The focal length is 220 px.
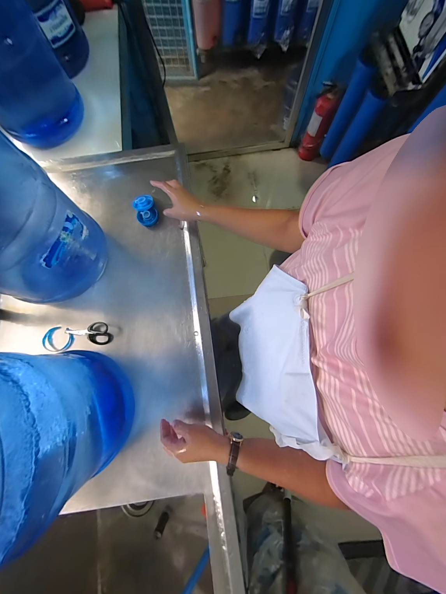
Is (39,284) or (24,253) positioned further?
(39,284)

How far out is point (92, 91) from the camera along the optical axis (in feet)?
2.364

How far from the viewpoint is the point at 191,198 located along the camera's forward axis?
1.715ft

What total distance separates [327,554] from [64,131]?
64.48 inches

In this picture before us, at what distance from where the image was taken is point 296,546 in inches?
30.44

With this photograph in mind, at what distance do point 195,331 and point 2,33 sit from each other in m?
0.805

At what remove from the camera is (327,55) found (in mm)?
1119

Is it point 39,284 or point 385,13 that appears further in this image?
point 385,13

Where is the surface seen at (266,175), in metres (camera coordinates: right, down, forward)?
(0.334, -0.936, 1.678)

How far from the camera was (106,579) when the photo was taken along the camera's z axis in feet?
2.272

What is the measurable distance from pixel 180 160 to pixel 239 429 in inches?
49.42

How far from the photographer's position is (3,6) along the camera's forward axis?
46.6cm

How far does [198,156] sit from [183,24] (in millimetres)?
876

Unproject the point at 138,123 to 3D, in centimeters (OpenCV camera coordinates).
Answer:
(-46.8, -96.3, 120.6)

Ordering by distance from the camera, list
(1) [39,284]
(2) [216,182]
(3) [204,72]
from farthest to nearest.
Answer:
(3) [204,72]
(2) [216,182]
(1) [39,284]

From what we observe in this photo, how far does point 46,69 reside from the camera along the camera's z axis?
0.593 m

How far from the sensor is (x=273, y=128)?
1.701 metres

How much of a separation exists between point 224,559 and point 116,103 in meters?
1.314

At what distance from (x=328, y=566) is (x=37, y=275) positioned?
3.810 ft

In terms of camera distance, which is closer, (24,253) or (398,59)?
(24,253)

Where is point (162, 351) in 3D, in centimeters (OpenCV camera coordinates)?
(-14.6, 13.3, 53.0)

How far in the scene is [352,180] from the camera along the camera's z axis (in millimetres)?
230

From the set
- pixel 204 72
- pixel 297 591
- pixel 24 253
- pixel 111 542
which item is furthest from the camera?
pixel 204 72
